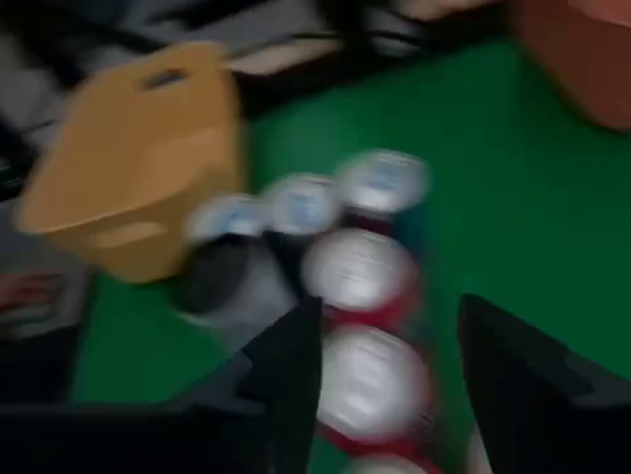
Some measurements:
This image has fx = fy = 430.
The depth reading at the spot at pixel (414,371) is 20.3 centimetres.
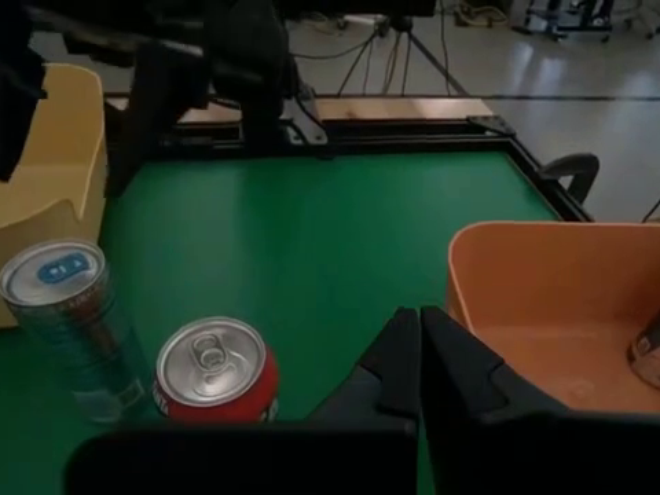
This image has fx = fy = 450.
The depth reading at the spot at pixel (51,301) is 24.7 centimetres.
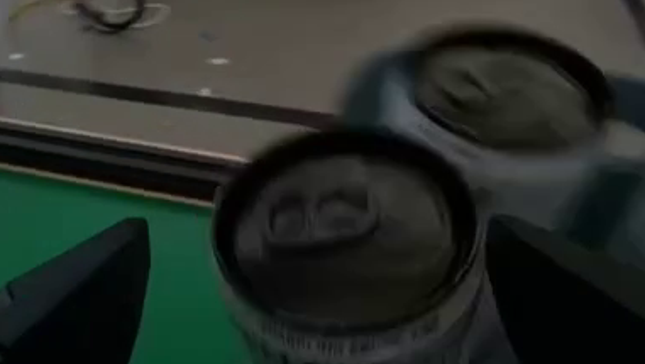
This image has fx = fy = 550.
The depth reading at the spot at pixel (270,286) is 10.1 centimetres.
